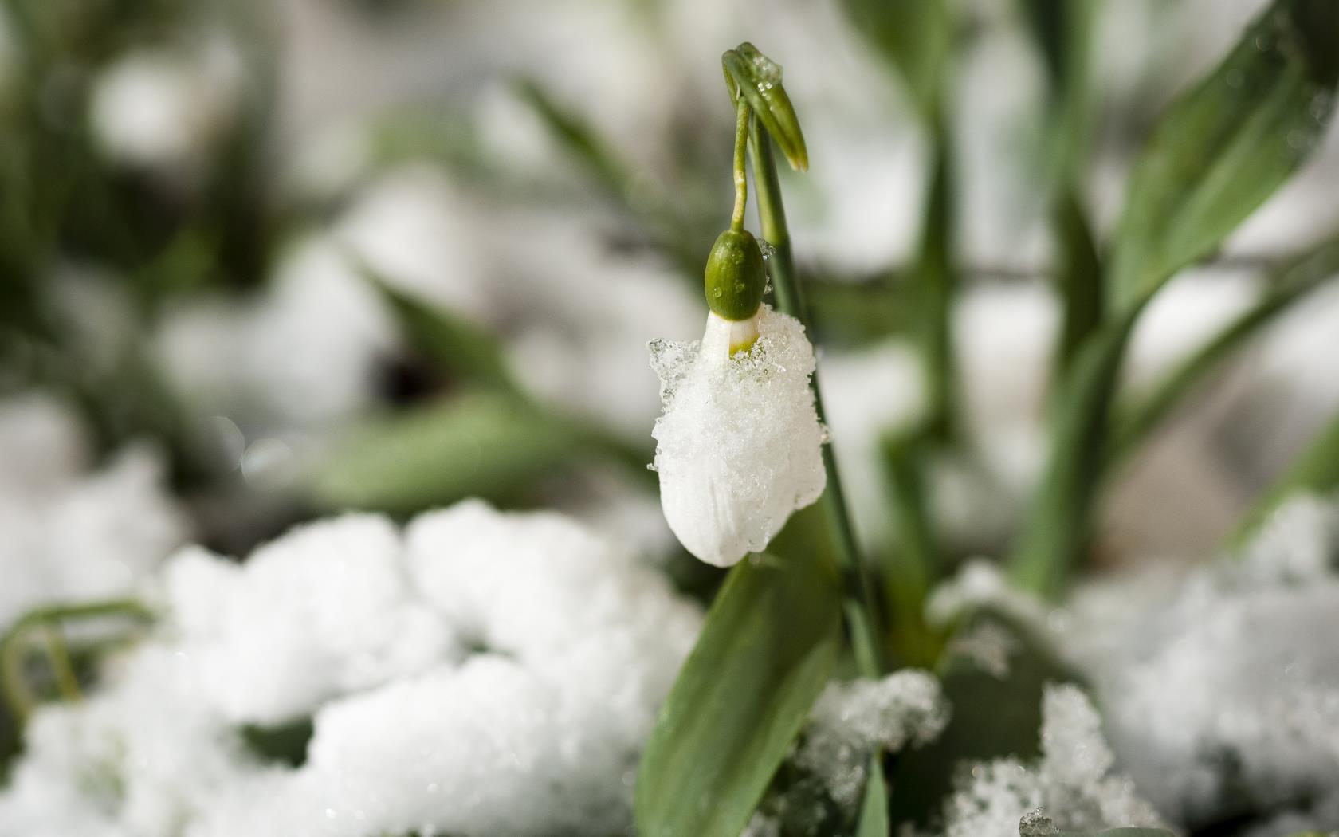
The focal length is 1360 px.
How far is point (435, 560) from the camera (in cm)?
13.5
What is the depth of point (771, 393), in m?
0.100
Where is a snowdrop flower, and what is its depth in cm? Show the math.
Location: (736, 415)
Edge pixels: (728, 565), (742, 230)
Span in the image = sqrt((742 - 728)**2 + (565 - 230)**2) = 335 px
True span ~ 2.5 cm
Depth = focal length * true span / span in the image = 1360 * 2.5 / 335 = 10.1 cm
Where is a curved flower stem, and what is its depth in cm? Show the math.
Location: (833, 497)
Edge pixels: (752, 123), (873, 673)
Span in the image = sqrt((873 - 752)**2 + (673 - 123)**2) = 563 px
True span ~ 4.8 cm
Depth = focal length * true span / span in the image = 1360 * 4.8 / 563 = 11.6 cm
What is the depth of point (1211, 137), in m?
0.136
